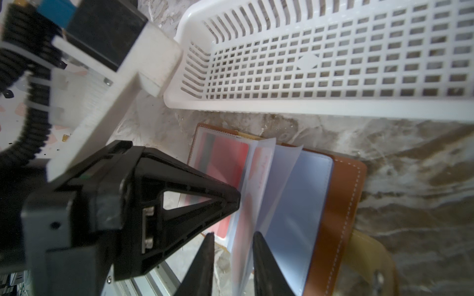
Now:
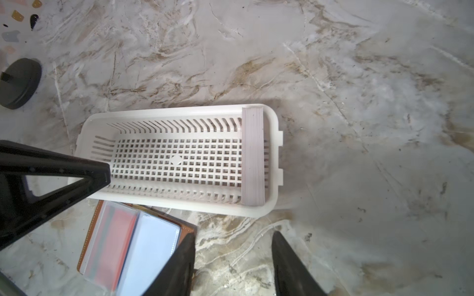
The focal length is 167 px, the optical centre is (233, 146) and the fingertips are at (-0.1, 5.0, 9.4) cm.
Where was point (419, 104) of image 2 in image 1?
out of view
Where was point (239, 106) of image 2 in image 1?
out of view
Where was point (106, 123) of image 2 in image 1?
[203, 23]
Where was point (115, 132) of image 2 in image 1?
[210, 40]
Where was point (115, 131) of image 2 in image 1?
[210, 38]
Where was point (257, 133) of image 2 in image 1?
out of view
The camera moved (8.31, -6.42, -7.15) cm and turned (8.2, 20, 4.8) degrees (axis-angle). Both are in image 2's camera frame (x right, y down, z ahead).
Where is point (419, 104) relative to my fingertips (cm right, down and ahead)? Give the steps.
Match in image 1: out of view, so can't triangulate
Depth by eye ≈ 17.4 cm
Right of the camera ≈ 19.5 cm
Down from the camera ≈ -4.2 cm
From the fingertips = (right, down, depth) - fingertips = (19.5, -4.2, 17.4) - (-0.1, 5.0, 9.4) = (19.6, -9.2, 8.0) cm
Between the fingers? no
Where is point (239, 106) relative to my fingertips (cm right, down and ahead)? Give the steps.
Match in image 1: out of view, so can't triangulate
Depth by eye ≈ 18.1 cm
Right of the camera ≈ 0.7 cm
Down from the camera ≈ -4.1 cm
From the fingertips = (right, down, depth) - fingertips = (0.7, -4.1, 18.1) - (-0.1, 5.0, 9.4) = (0.8, -9.1, 8.7) cm
Between the fingers? no
